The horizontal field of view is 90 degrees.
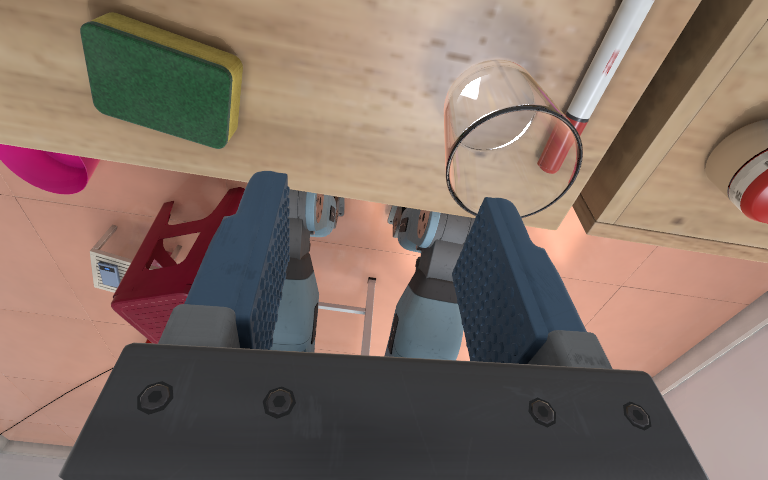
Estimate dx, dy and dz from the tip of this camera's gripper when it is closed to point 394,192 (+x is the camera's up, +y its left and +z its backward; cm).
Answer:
(4.1, -1.1, -22.9)

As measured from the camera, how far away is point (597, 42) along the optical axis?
26.6 cm

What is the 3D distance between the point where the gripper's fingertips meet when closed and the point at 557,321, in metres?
0.06

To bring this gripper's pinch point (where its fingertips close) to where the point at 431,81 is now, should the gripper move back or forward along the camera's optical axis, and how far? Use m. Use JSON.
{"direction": "forward", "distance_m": 0.158}

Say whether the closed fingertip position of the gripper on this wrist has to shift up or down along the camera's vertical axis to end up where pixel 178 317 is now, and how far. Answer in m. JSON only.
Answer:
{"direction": "down", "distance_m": 0.018}

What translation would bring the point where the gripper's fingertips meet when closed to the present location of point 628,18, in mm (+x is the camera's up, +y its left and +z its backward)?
(136, -155, -111)

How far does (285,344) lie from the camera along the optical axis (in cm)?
77.7

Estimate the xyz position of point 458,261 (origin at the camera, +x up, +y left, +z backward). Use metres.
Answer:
(-0.008, -0.027, -0.139)

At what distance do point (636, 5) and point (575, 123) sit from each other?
78mm

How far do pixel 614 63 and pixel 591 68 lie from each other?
14 millimetres

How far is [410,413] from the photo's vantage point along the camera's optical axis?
6.1 cm

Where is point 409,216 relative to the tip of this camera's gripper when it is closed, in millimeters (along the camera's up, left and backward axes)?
(57, -67, -862)

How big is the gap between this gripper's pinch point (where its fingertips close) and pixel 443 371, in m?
0.07

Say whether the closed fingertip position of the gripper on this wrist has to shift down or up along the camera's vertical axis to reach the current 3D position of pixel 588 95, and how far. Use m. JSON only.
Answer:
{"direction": "up", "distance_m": 0.100}

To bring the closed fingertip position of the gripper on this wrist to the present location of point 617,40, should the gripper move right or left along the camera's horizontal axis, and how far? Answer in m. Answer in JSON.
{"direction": "right", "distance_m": 0.153}

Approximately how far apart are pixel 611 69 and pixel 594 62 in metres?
0.01

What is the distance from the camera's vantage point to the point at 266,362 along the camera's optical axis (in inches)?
2.49

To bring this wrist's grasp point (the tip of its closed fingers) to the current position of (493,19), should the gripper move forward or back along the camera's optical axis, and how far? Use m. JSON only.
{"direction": "forward", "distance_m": 0.128}

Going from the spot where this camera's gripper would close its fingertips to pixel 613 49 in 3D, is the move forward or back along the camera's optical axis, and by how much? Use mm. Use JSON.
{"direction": "forward", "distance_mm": 123}

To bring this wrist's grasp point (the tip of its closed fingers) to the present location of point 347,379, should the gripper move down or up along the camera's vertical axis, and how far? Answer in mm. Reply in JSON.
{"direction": "down", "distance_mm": 27}
